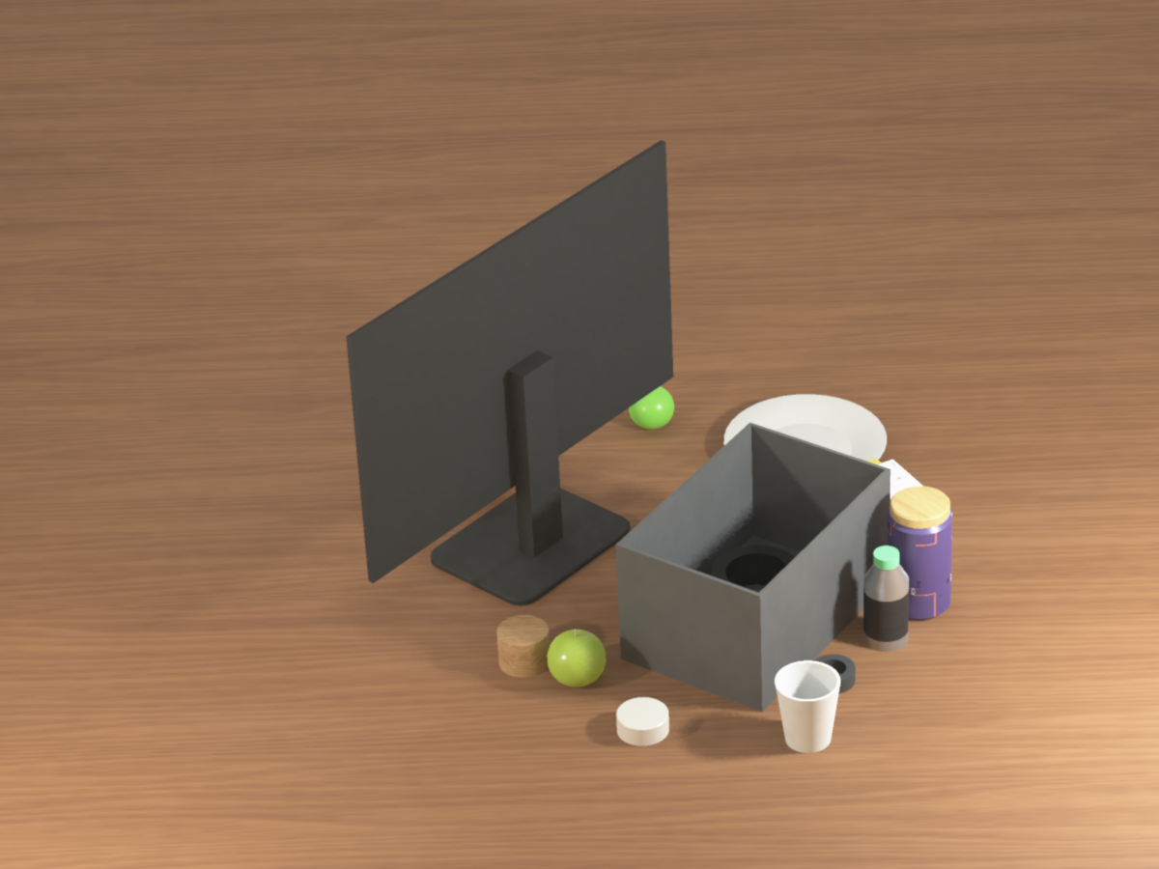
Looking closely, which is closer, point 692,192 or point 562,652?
point 562,652

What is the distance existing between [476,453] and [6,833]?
0.734 meters

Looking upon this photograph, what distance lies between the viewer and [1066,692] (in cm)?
436.6

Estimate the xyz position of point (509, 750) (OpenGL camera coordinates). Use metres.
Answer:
(-0.082, -0.369, -4.319)

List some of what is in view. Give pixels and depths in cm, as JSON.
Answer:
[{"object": "cylinder", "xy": [522, 646], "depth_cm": 440.7}, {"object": "bottle", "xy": [886, 602], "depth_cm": 440.4}]

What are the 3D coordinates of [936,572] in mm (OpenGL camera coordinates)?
(430, -166, -4453)

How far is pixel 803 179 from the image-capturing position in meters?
5.386

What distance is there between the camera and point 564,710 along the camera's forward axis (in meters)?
4.378

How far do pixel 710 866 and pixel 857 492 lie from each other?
23.25 inches

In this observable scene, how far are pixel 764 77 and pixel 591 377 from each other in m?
1.155

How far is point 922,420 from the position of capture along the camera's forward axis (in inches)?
191.08

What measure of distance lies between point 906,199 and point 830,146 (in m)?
0.191

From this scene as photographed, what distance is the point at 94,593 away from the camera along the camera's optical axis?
461.2 cm

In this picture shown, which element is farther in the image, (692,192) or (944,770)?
(692,192)

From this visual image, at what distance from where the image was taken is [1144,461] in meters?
4.755

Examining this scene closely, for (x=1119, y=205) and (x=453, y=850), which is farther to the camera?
(x=1119, y=205)

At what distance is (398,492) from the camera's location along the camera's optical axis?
4399 mm

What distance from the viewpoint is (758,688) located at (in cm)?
434.3
